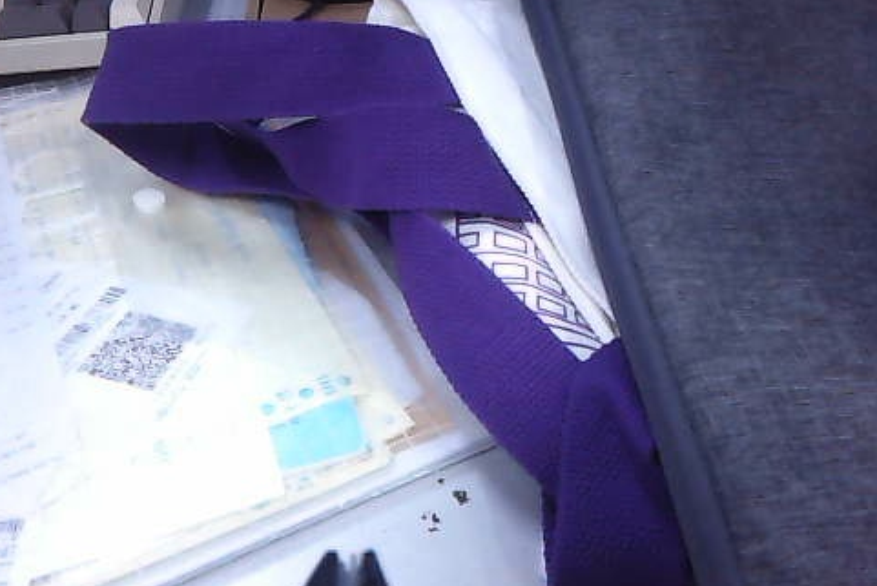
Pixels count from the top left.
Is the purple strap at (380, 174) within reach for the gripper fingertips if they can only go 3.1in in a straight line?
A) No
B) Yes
A)
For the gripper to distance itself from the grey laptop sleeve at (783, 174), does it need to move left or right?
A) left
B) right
A)
